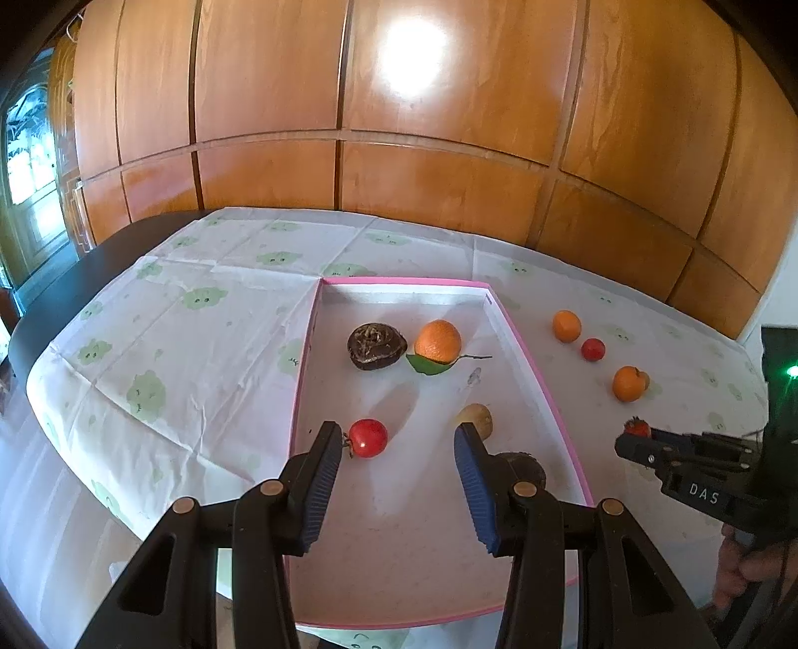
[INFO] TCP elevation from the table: 83 millimeters
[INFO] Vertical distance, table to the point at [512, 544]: 123 millimeters
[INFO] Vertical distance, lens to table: 198 millimeters
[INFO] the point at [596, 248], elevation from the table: 36 millimeters
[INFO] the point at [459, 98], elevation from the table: 245 millimeters
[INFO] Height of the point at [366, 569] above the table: 0 millimeters
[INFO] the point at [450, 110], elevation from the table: 219 millimeters
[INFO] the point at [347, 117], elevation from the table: 191 millimeters
